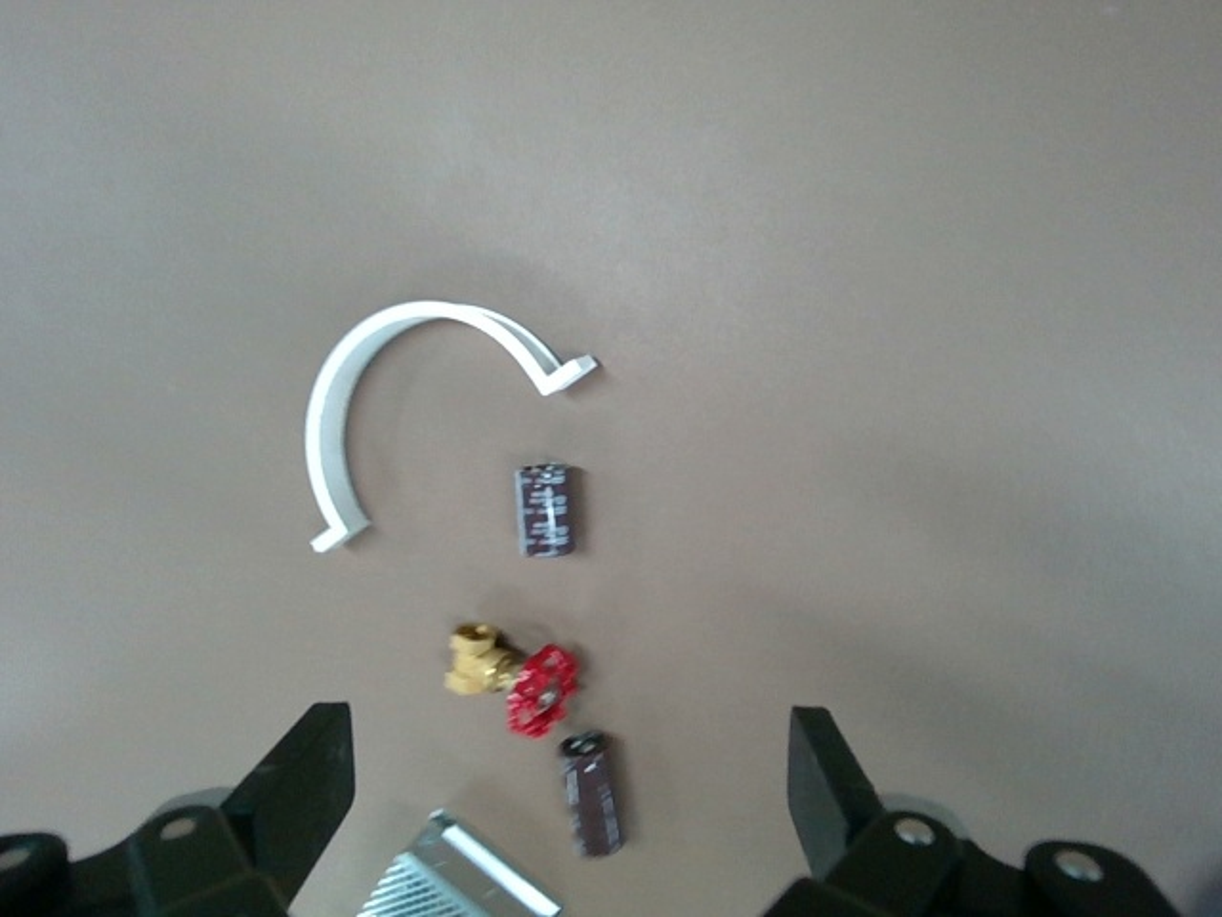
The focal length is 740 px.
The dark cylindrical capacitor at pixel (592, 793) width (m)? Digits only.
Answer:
0.026
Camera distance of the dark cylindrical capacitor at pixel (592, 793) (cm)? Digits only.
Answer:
40.7
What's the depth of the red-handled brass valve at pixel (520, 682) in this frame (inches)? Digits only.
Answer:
15.2
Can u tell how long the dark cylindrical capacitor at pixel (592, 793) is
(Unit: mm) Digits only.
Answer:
68
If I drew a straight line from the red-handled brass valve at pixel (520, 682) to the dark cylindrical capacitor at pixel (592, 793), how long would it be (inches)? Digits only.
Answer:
3.1
